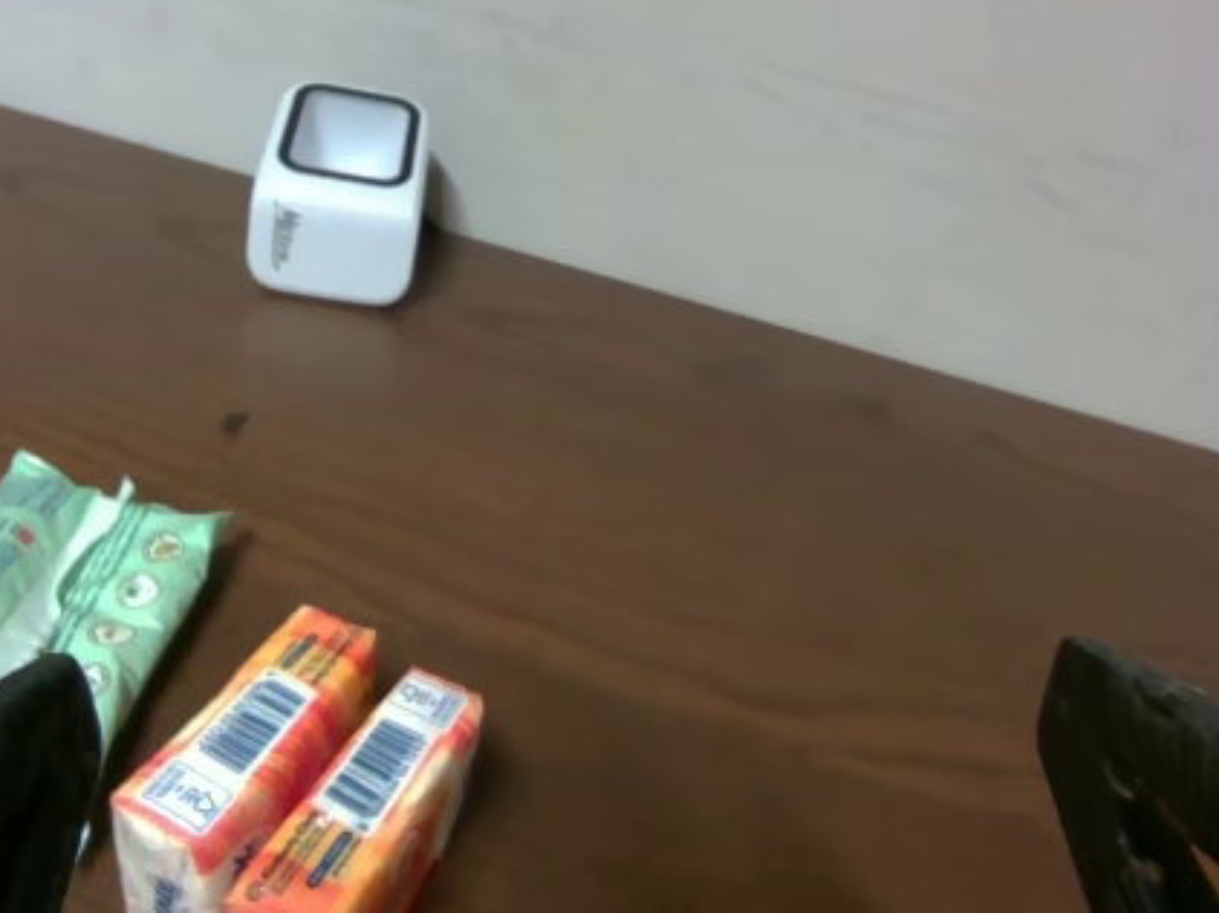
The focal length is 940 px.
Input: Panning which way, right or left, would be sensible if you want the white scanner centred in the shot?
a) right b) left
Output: b)
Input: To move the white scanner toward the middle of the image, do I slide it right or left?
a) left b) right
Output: b)
